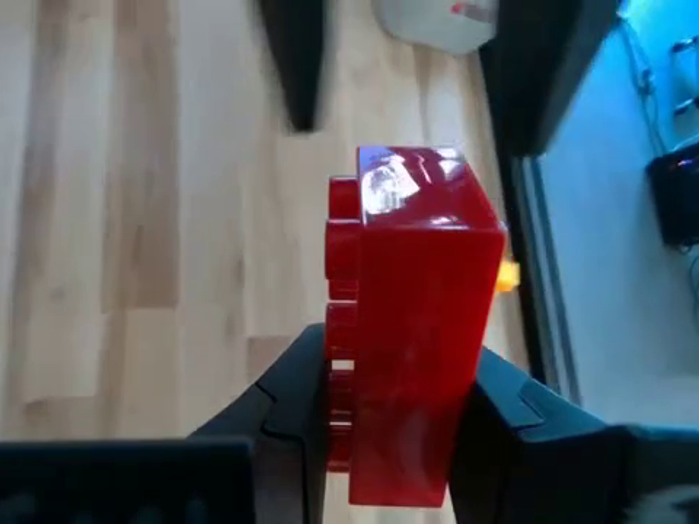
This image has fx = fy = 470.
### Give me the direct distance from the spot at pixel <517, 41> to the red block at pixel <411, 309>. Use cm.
6.9 centimeters.

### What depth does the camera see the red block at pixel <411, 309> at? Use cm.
6.9 centimeters.

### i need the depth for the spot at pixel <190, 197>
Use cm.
31.3 centimeters.

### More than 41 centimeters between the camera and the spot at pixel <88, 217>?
No.

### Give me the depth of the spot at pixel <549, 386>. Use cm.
43.8 centimeters.

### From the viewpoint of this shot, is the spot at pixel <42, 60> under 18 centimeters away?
No.

